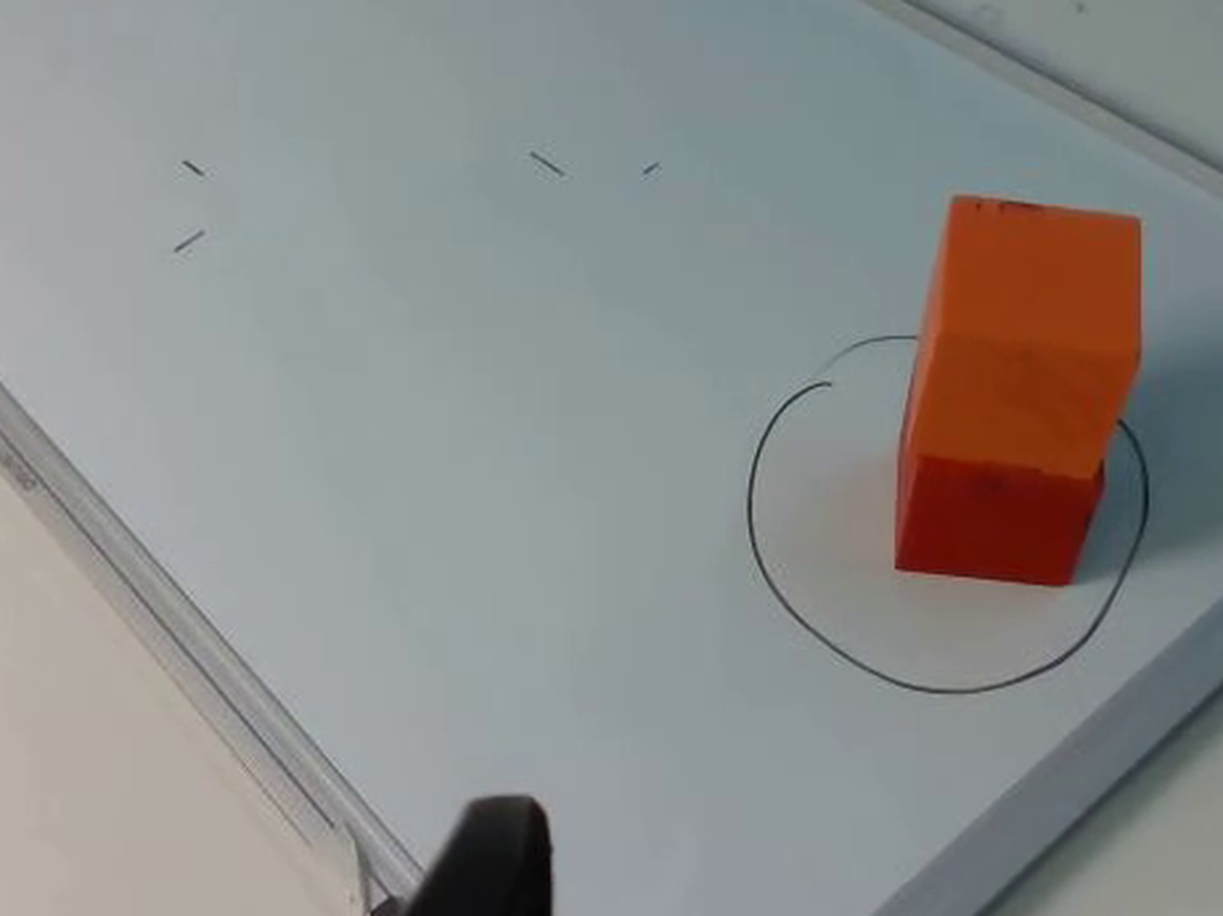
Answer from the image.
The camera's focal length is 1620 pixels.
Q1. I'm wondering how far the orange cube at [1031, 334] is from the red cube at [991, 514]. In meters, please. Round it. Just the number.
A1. 0.07

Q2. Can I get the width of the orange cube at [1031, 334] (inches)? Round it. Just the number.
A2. 2

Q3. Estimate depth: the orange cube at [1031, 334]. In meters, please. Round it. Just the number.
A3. 0.40

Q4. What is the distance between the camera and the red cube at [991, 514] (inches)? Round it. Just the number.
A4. 18

